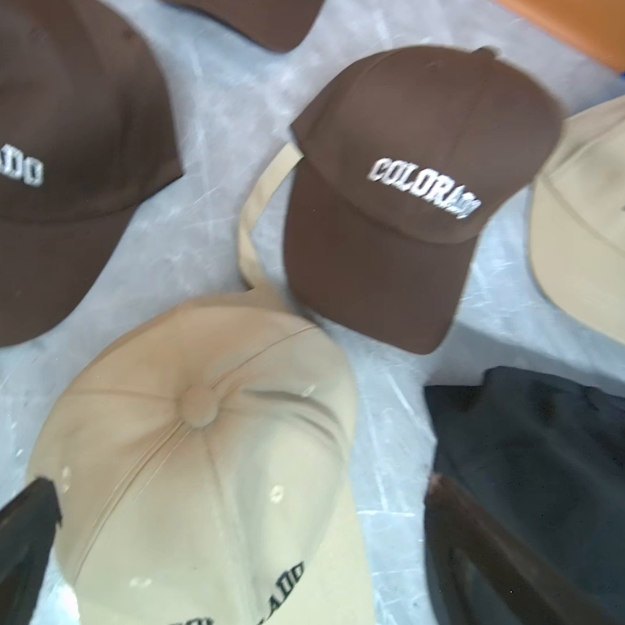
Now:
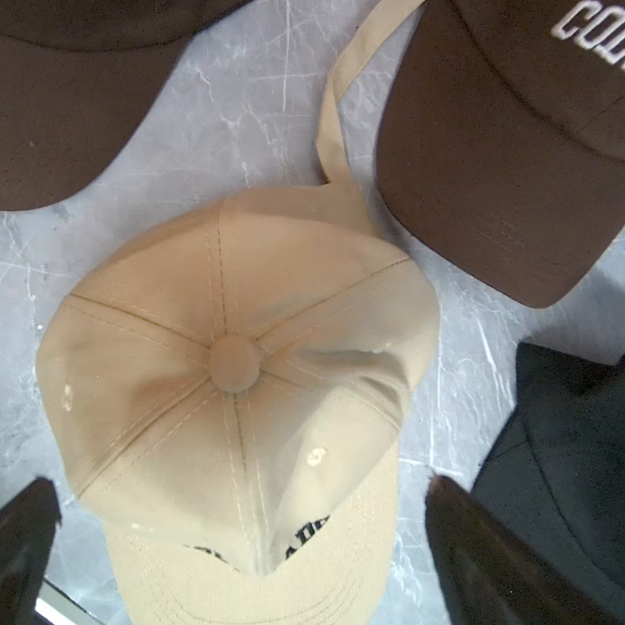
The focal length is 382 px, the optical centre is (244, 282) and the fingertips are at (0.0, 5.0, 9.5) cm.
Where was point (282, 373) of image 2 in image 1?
[235, 407]
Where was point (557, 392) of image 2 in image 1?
[453, 415]
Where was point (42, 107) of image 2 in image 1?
[28, 264]
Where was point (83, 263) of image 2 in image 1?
[59, 385]
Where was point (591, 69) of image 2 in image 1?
[395, 195]
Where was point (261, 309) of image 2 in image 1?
[213, 366]
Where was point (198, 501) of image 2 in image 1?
[184, 524]
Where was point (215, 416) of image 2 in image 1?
[190, 447]
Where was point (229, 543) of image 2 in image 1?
[216, 583]
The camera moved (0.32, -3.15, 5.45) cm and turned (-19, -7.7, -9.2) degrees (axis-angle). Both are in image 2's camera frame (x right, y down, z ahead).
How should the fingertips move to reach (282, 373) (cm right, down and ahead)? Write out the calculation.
Match in image 1: (235, 407)
Lens distortion: small
Without the rotation = (235, 407) rotated by (19, 7.7, 9.2) degrees = (277, 278)
Parallax in y = 278 - 373 = -95 px
Pixels from centre = 278 - 282 = -4 px
Depth = (focal length × move down - pixels from centre × move ahead) / parallax = (382 × (-3.15) - (-4) × 5.45) / (-95) = (-1203.3 - (-21.8)) / (-95) = -1181.5 / (-95) = 12.4 cm
Right of the camera ≈ 1.3 cm
Down from the camera ≈ 2.8 cm
Offset = (right, down, depth) - fingertips = (1.3, 2.8, 12.4) - (0.0, 5.0, 9.5) = (1.3, -2.2, 2.9) cm
Between the fingers? no
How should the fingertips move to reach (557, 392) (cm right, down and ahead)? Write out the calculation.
Match in image 1: (453, 415)
Lens distortion: small
Without the rotation = (453, 415) rotated by (19, 7.7, 9.2) degrees = (492, 324)
Parallax in y = 324 - 392 = -68 px
Pixels from centre = 324 - 282 = 42 px
Depth = (focal length × move down - pixels from centre × move ahead) / parallax = (382 × (-3.15) - 42 × 5.45) / (-68) = (-1203.3 - 228.9) / (-68) = -1432.2 / (-68) = 21.1 cm
Right of the camera ≈ 17.4 cm
Down from the camera ≈ 5.7 cm
Offset = (right, down, depth) - fingertips = (17.4, 5.7, 21.1) - (0.0, 5.0, 9.5) = (17.4, 0.7, 11.6) cm
Between the fingers? no
